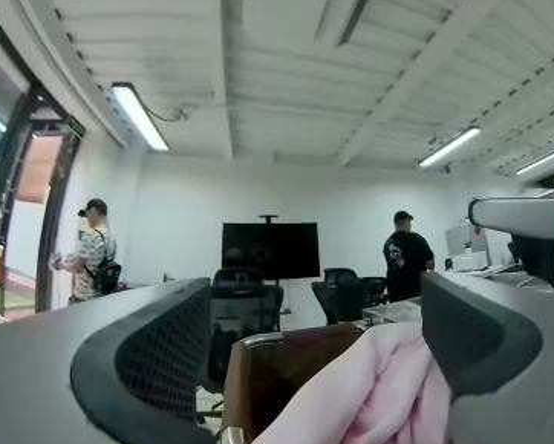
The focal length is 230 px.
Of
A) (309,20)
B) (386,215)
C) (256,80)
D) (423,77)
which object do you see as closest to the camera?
(309,20)

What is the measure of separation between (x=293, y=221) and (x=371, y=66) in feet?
7.941

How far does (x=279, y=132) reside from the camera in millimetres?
3049

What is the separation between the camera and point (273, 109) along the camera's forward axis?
2.428 m

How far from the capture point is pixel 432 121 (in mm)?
2565

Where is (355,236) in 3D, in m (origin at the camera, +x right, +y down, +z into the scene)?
(1.256, 0.268, 3.630)

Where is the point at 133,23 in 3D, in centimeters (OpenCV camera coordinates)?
(-128.0, -150.0, 134.1)

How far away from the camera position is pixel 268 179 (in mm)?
3599

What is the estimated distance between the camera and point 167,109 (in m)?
2.532

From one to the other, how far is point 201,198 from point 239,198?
0.565 meters

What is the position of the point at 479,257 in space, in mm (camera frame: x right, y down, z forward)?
(2997, 732, 2754)

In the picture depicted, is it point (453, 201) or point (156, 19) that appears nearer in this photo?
point (156, 19)

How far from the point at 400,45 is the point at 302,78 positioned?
1015 millimetres

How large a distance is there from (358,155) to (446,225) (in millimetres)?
2307

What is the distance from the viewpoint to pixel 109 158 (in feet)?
9.726

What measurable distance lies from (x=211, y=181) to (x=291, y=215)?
4.304ft

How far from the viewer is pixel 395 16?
1.152m

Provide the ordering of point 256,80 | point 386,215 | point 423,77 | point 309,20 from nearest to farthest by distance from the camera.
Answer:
point 309,20
point 423,77
point 256,80
point 386,215

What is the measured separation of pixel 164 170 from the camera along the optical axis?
3417mm

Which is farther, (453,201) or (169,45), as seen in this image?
(453,201)

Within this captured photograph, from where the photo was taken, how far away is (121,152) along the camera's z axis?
320.1 cm

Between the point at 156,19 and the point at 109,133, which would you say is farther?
the point at 109,133

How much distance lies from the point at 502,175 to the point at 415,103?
152.43 inches
